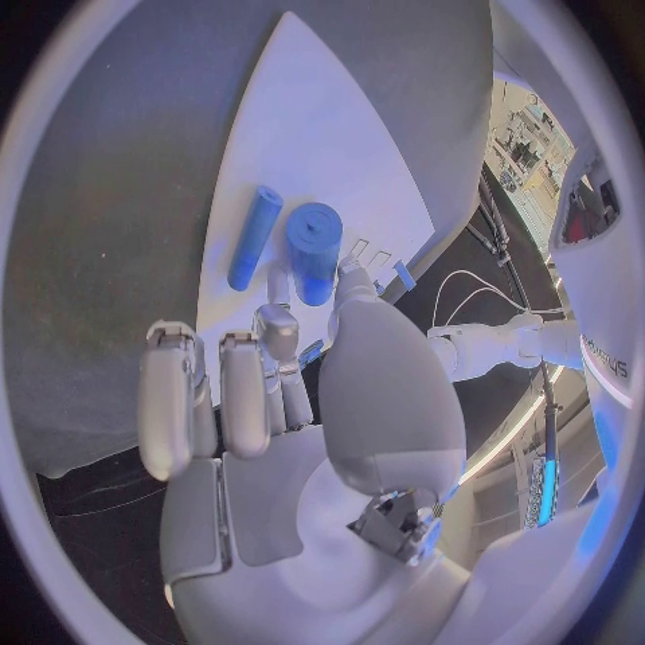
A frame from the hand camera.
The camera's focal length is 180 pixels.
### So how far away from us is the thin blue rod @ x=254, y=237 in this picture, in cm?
I'd estimate 8.1 cm.

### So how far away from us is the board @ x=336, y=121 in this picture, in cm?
I'd estimate 6.9 cm.

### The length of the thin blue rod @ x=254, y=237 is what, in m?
around 0.048 m

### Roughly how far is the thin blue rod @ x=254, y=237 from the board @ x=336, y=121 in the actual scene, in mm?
Somewhere around 63 mm.

